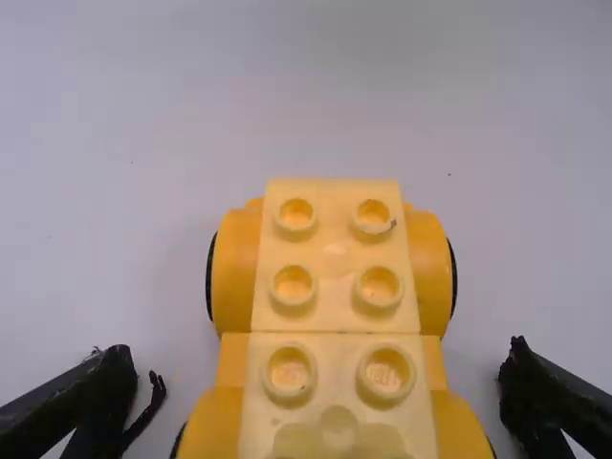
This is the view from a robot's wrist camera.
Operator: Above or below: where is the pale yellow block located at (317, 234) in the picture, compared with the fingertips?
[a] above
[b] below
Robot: [a] above
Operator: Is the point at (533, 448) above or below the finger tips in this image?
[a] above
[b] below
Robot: [b] below
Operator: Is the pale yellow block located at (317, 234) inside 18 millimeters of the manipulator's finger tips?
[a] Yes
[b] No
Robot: [b] No
